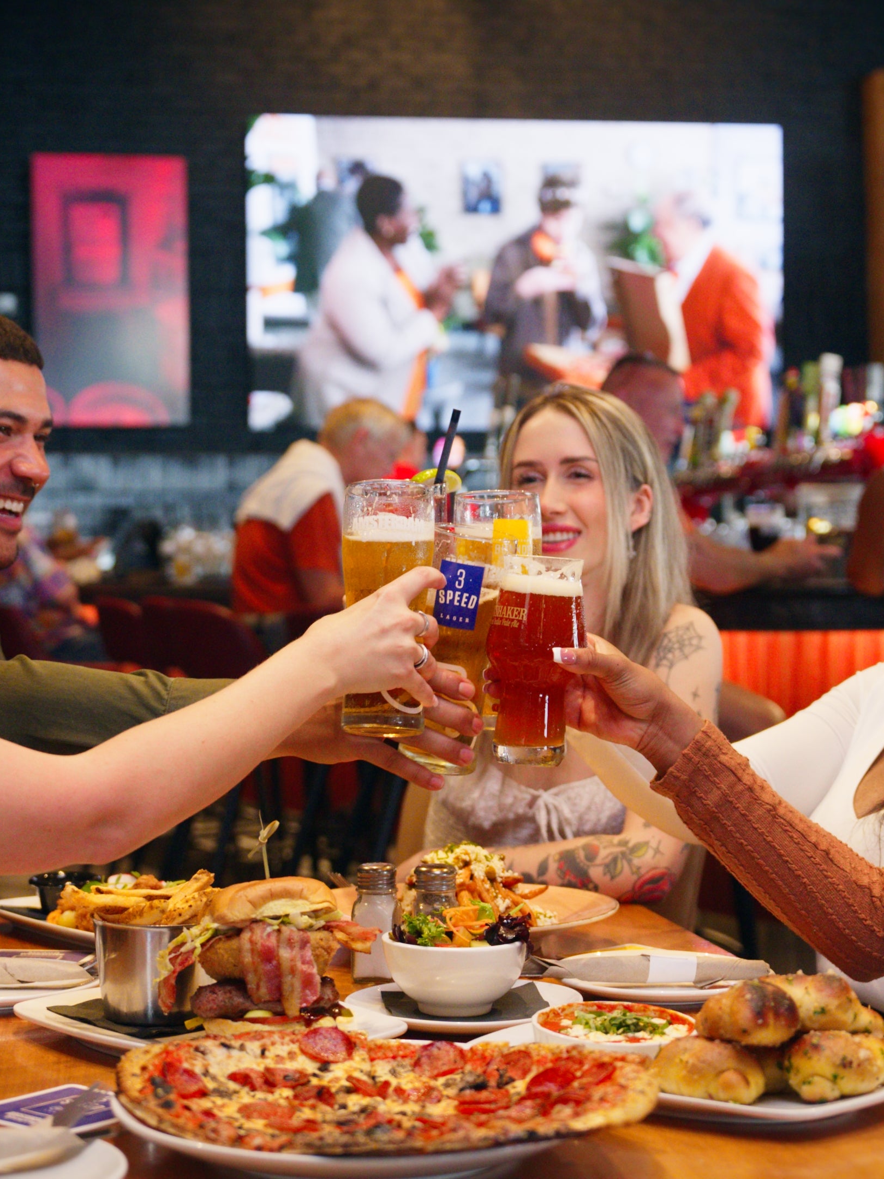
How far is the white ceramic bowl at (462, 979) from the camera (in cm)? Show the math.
Endpoints: (380, 943), (525, 951)
Physical size: about 13.2 cm
Size in pixels = sqrt((525 - 380)^2 + (951 - 943)^2) = 145 px
Focal length: about 1560 px
Distance = focal length * physical size / size in pixels = 1560 * 13.2 / 145 = 142.0 cm
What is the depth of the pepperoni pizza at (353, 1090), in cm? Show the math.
Endpoints: (116, 1090), (658, 1090)
Physical size: about 37.9 cm
Size in pixels = 658 - 116 = 542 px
Distance = focal length * physical size / size in pixels = 1560 * 37.9 / 542 = 109.1 cm
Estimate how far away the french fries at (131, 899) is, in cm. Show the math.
Endpoints: (49, 914), (209, 904)
Physical size: about 16.2 cm
Size in pixels = sqrt((209 - 49)^2 + (914 - 904)^2) = 160 px
Distance = focal length * physical size / size in pixels = 1560 * 16.2 / 160 = 157.9 cm
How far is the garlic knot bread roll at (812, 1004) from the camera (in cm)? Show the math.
Endpoints: (760, 979), (861, 1010)
Physical size: about 8.2 cm
Size in pixels = sqrt((861 - 760)^2 + (1010 - 979)^2) = 106 px
Distance = focal length * physical size / size in pixels = 1560 * 8.2 / 106 = 120.7 cm
